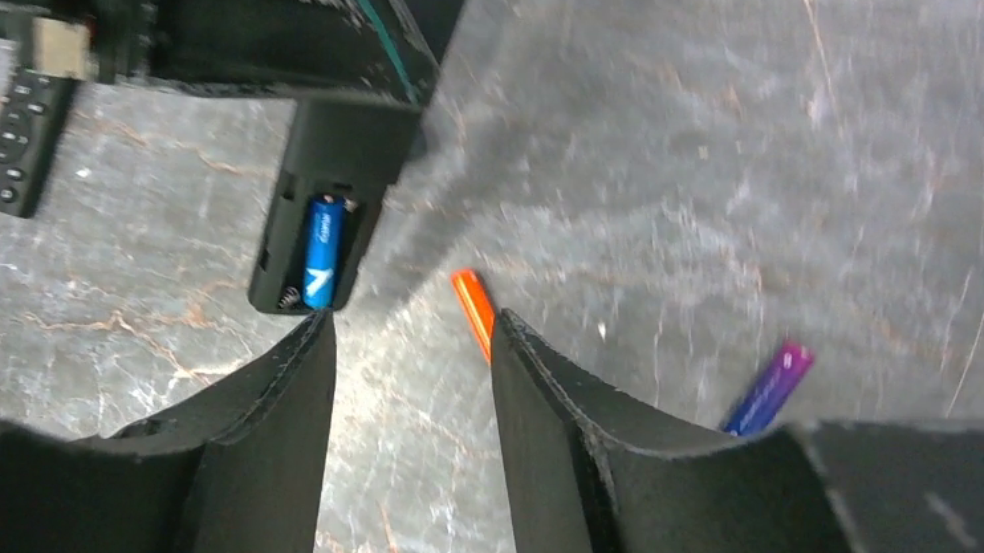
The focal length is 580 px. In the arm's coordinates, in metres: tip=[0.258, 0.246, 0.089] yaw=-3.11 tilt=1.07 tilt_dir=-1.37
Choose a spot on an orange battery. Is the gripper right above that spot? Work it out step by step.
Orange battery: at (466, 283)
Going straight down, the gripper lands at: (475, 328)
Error right in the image ≈ -0.002 m
Error up in the image ≈ 0.018 m
Image right, in the arm's axes = (cos(yaw), sin(yaw)) = (cos(-3.11), sin(-3.11)) = (-1.000, -0.032)
Image up, in the arm's axes = (-sin(yaw), cos(yaw)) = (0.032, -1.000)
Move = error right × image right + error up × image up = -0.002 × (-1.000, -0.032) + 0.018 × (0.032, -1.000) = (0.003, -0.018) m
Goal = tip + move = (0.258, 0.246) + (0.003, -0.018) = (0.261, 0.228) m
Length of the move = √(0.003² + (-0.018)²) = 0.018 m
Lined up (within 0.02 m)? 0.018 < 0.02, so yes
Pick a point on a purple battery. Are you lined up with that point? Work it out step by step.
Purple battery: at (795, 358)
Going straight down, the gripper lands at: (475, 328)
Error right in the image ≈ 0.109 m
Error up in the image ≈ -0.011 m
Image right, in the arm's axes = (cos(yaw), sin(yaw)) = (cos(-3.11), sin(-3.11)) = (-1.000, -0.032)
Image up, in the arm's axes = (-sin(yaw), cos(yaw)) = (0.032, -1.000)
Move = error right × image right + error up × image up = 0.109 × (-1.000, -0.032) + (-0.011) × (0.032, -1.000) = (-0.109, 0.008) m
Goal = tip + move = (0.258, 0.246) + (-0.109, 0.008) = (0.149, 0.254) m
Length of the move = √((-0.109)² + 0.008²) = 0.109 m
Lined up (within 0.02 m)? 0.109 ≥ 0.02, so no
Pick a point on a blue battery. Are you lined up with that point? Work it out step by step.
Blue battery: at (325, 223)
Going straight down, the gripper lands at: (475, 328)
Error right in the image ≈ -0.035 m
Error up in the image ≈ 0.032 m
Image right, in the arm's axes = (cos(yaw), sin(yaw)) = (cos(-3.11), sin(-3.11)) = (-1.000, -0.032)
Image up, in the arm's axes = (-sin(yaw), cos(yaw)) = (0.032, -1.000)
Move = error right × image right + error up × image up = -0.035 × (-1.000, -0.032) + 0.032 × (0.032, -1.000) = (0.036, -0.031) m
Goal = tip + move = (0.258, 0.246) + (0.036, -0.031) = (0.294, 0.215) m
Length of the move = √(0.036² + (-0.031)²) = 0.048 m
Lined up (within 0.02 m)? 0.048 ≥ 0.02, so no
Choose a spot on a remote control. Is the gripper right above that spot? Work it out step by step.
Remote control: at (17, 159)
Going straight down, the gripper lands at: (475, 328)
Error right in the image ≈ -0.237 m
Error up in the image ≈ 0.090 m
Image right, in the arm's axes = (cos(yaw), sin(yaw)) = (cos(-3.11), sin(-3.11)) = (-1.000, -0.032)
Image up, in the arm's axes = (-sin(yaw), cos(yaw)) = (0.032, -1.000)
Move = error right × image right + error up × image up = -0.237 × (-1.000, -0.032) + 0.090 × (0.032, -1.000) = (0.240, -0.082) m
Goal = tip + move = (0.258, 0.246) + (0.240, -0.082) = (0.498, 0.164) m
Length of the move = √(0.240² + (-0.082)²) = 0.254 m
Lined up (within 0.02 m)? 0.254 ≥ 0.02, so no
